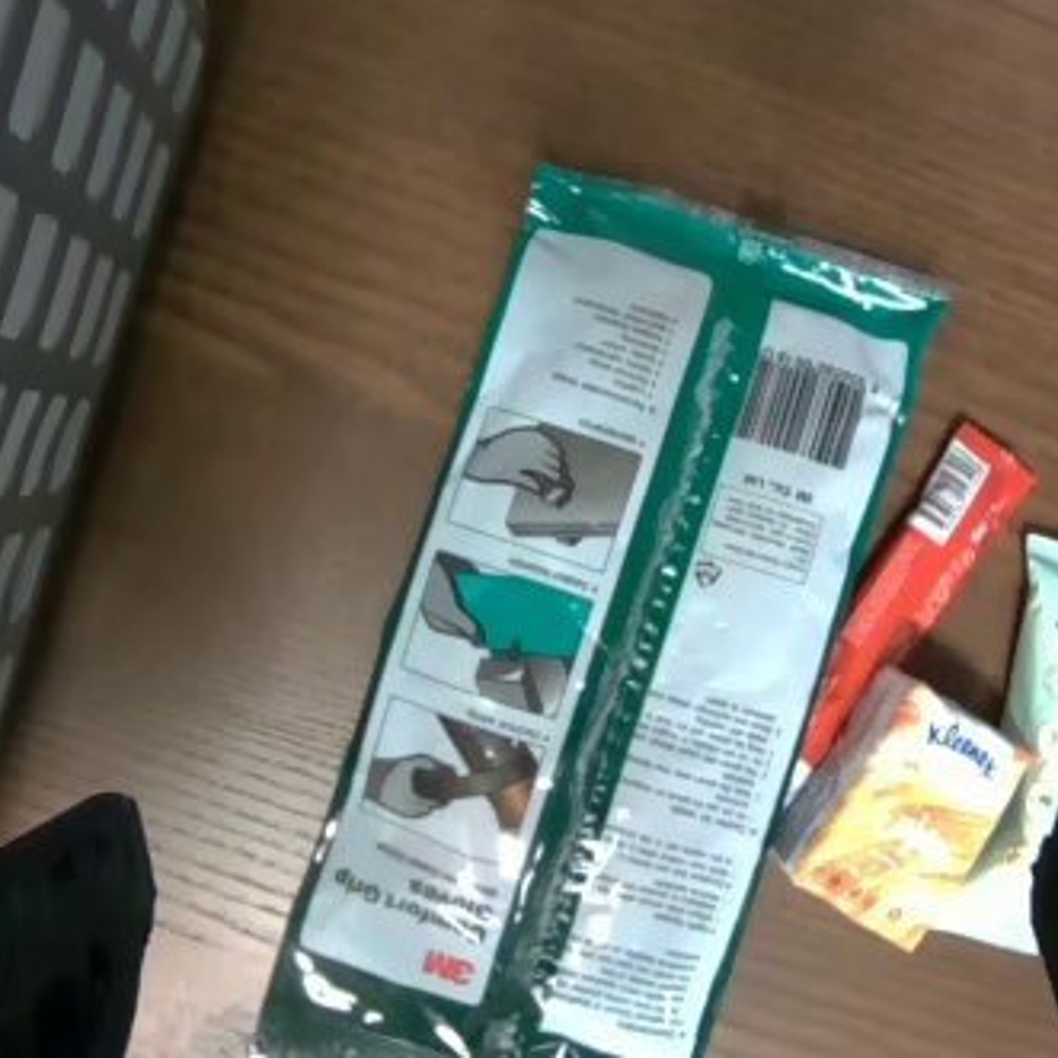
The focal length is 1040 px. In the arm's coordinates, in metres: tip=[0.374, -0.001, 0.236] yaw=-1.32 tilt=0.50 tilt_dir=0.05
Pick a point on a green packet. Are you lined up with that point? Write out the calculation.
Green packet: at (692, 388)
Where the gripper would land: (507, 617)
Offset right in the image ≈ 0.056 m
Offset up in the image ≈ 0.071 m
Image right, in the arm's axes = (cos(yaw), sin(yaw)) = (cos(-1.32), sin(-1.32)) = (0.248, -0.969)
Image up, in the arm's axes = (-sin(yaw), cos(yaw)) = (0.969, 0.248)
Move = offset right × image right + offset up × image up = 0.056 × (0.248, -0.969) + 0.071 × (0.969, 0.248) = (0.083, -0.037) m
Goal = tip + move = (0.374, -0.001) + (0.083, -0.037) = (0.457, -0.038) m
Distance to move = √(0.083² + (-0.037)²) = 0.091 m
Lined up (within 0.02 m)? 0.091 ≥ 0.02, so no
